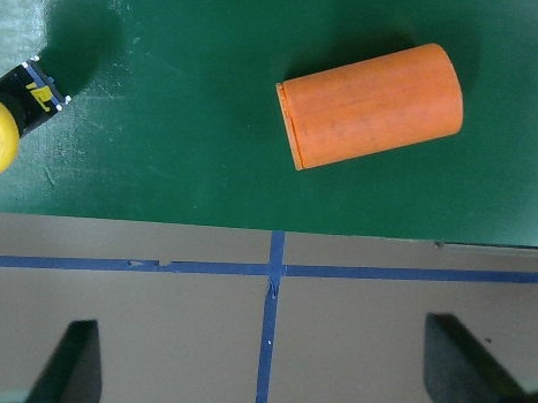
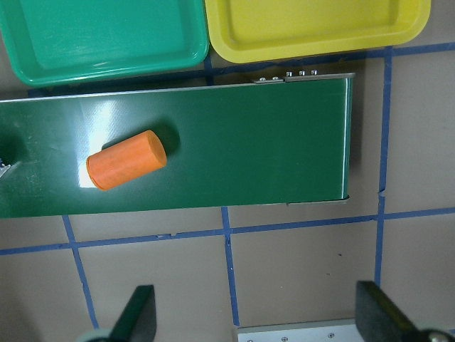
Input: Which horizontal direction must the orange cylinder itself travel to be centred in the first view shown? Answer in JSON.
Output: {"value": "left"}
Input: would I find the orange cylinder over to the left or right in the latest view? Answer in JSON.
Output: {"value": "left"}
